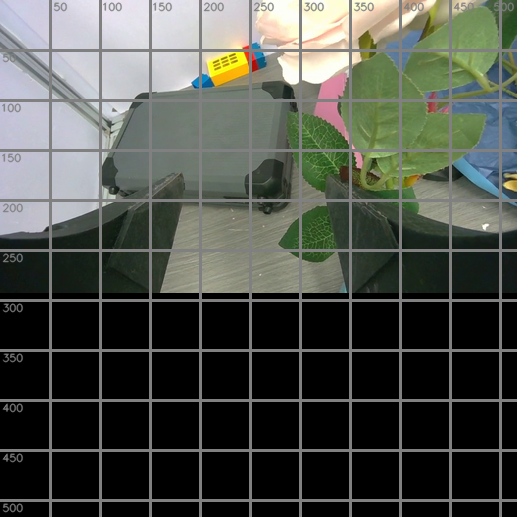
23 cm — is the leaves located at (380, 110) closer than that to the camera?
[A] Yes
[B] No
A

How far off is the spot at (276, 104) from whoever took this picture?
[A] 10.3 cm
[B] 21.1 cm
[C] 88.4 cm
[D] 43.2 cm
D

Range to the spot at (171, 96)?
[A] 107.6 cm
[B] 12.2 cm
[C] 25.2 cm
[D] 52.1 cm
D

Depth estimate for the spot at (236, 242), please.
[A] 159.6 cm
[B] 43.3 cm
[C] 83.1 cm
B

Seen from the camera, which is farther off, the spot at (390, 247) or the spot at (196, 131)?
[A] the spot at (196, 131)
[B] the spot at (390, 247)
A

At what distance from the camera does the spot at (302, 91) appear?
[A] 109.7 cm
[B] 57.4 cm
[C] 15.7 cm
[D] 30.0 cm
B

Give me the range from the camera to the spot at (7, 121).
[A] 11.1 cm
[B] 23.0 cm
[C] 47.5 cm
C

